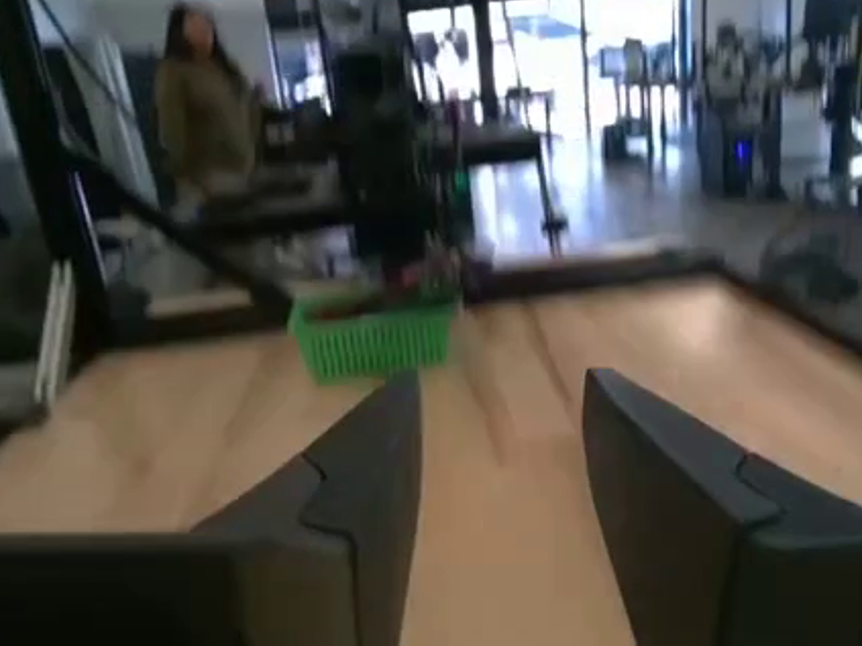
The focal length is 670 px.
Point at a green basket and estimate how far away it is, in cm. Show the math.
Pixel: (380, 343)
Edges: (296, 339), (447, 339)
Span in pixels = 447 - 296 = 151 px
Real span ~ 13.1 cm
Distance = focal length * real span / span in pixels = 670 * 13.1 / 151 = 58.1 cm
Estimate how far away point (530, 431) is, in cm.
49.2
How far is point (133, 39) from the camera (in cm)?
485.6
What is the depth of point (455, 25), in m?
4.497
